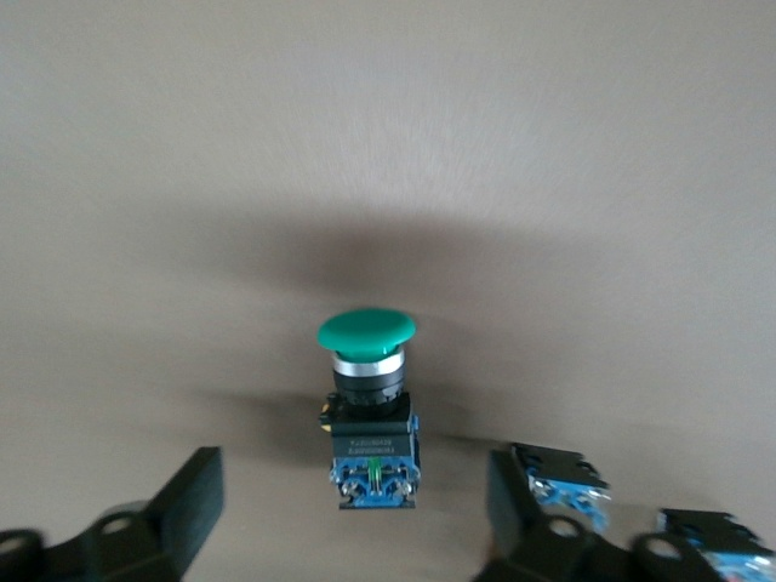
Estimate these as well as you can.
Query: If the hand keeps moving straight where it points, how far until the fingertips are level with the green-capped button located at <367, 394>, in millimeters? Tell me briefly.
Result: 23 millimetres forward.
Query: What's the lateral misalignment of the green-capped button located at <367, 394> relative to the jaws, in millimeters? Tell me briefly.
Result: Around 2 millimetres to the right.
